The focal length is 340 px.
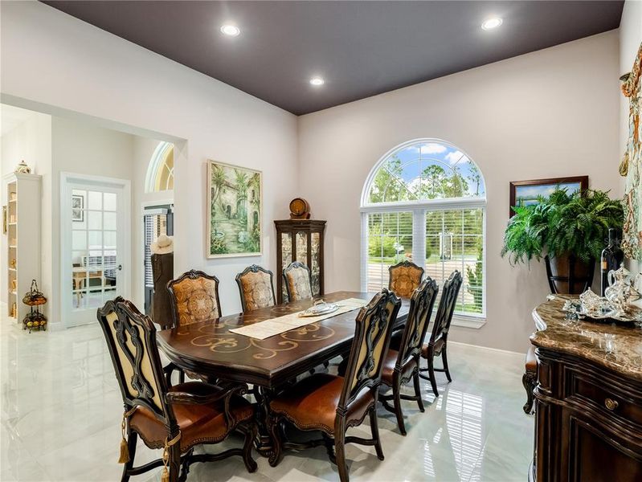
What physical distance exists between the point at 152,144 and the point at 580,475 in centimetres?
662

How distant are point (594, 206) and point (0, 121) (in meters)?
8.94

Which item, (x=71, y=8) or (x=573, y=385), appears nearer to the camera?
(x=573, y=385)

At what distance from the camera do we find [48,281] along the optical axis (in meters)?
5.37

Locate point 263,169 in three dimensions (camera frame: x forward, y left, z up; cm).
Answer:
(524, 87, 110)

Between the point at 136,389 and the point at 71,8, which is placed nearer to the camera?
the point at 136,389

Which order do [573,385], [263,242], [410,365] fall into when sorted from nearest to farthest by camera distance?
[573,385] < [410,365] < [263,242]

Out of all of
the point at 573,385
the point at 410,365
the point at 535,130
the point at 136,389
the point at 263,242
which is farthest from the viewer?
the point at 263,242

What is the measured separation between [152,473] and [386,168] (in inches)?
173

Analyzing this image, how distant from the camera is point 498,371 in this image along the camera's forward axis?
3604mm

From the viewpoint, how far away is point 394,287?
13.8ft

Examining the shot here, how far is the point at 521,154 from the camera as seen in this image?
396cm

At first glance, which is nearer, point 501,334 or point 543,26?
point 543,26

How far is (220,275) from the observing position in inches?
179

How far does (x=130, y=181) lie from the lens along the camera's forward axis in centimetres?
629

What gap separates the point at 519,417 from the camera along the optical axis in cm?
267

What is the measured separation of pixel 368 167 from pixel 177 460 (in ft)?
14.2

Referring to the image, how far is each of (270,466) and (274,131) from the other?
457 centimetres

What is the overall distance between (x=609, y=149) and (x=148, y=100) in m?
4.85

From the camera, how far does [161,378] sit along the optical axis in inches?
63.3

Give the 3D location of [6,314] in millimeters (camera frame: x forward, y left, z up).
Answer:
(6215, 5712, -1333)

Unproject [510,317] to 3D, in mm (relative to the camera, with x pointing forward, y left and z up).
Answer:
(4051, -2241, -907)

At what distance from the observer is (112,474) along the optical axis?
6.82 feet
